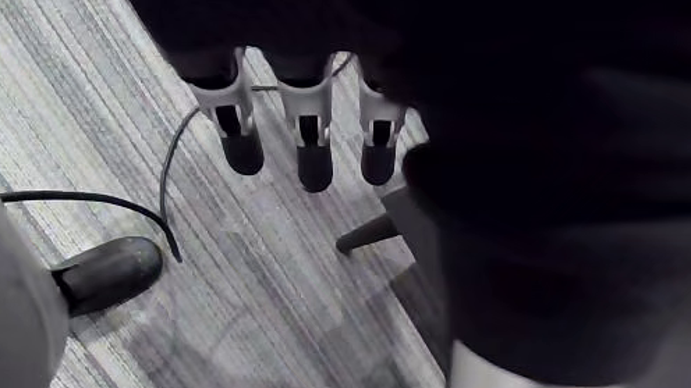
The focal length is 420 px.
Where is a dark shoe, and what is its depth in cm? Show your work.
Location: (106, 276)
Edge pixels: (99, 247), (122, 300)
Size in pixels = sqrt((122 - 99)^2 + (300 - 247)^2) = 58 px
Actual size ≈ 7.1 cm
Depth = focal length * actual size / size in pixels = 420 * 7.1 / 58 = 51.4 cm
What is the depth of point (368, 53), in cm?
6.4
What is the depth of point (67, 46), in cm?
52.6
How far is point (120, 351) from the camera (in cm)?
53.1
